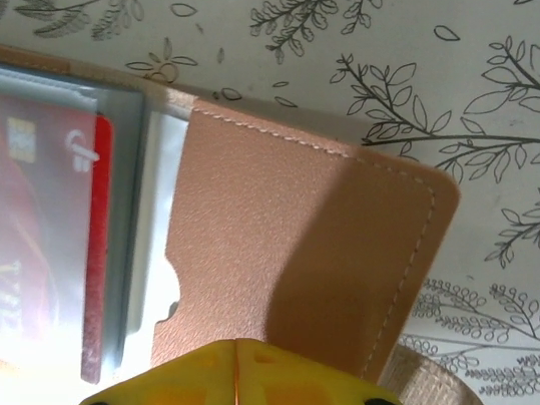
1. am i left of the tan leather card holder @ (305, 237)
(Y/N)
Y
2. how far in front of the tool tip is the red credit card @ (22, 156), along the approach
The red credit card @ (22, 156) is 2.9cm ahead.
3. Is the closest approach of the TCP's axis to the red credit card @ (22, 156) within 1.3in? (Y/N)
N
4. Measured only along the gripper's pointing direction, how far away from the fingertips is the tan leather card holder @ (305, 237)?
1.0cm more.
